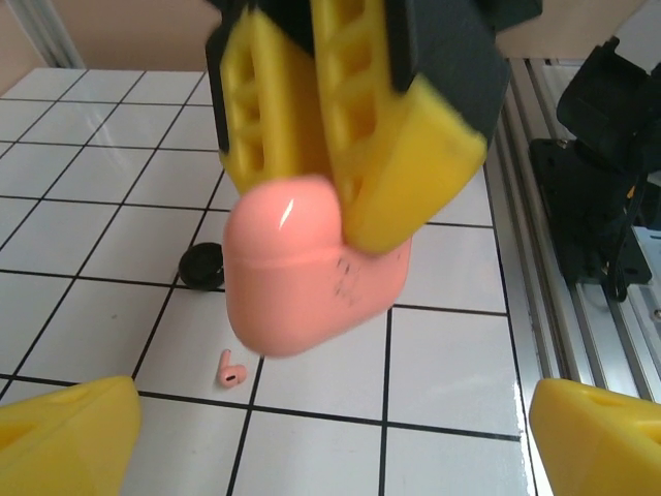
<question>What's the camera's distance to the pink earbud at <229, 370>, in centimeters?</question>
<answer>31.1</answer>
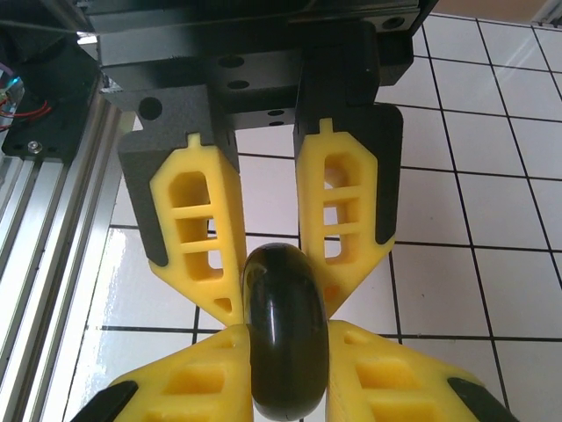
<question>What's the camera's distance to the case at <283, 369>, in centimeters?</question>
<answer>8.0</answer>
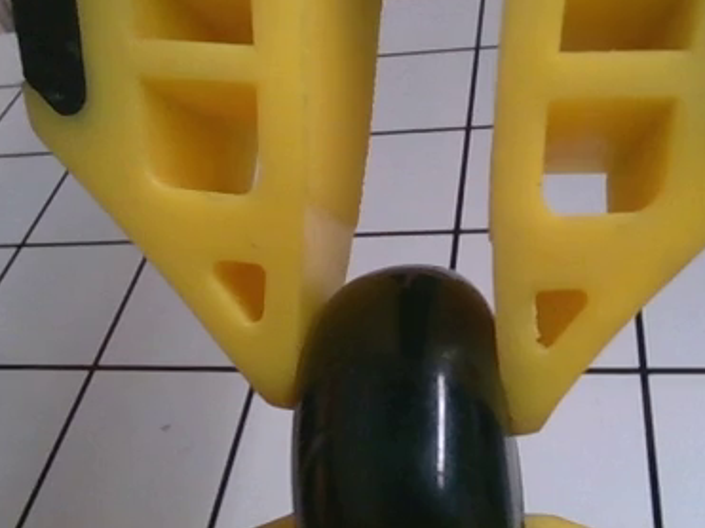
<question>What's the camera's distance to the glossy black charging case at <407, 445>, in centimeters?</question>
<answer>6.1</answer>
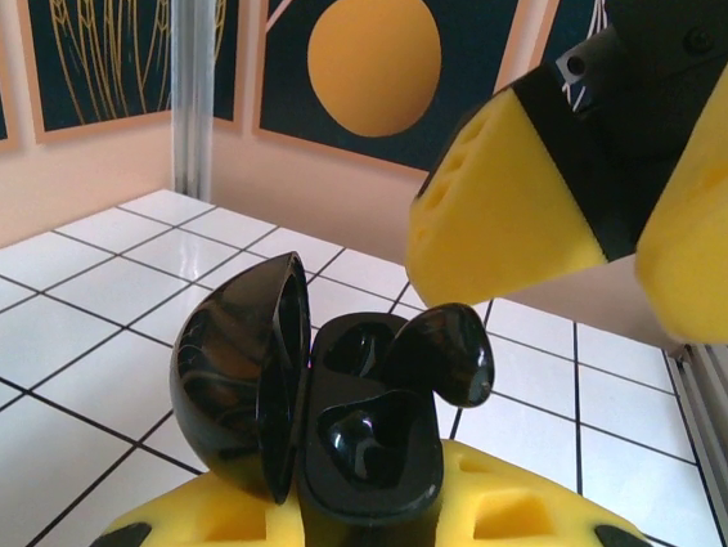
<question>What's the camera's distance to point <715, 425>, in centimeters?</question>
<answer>49.0</answer>
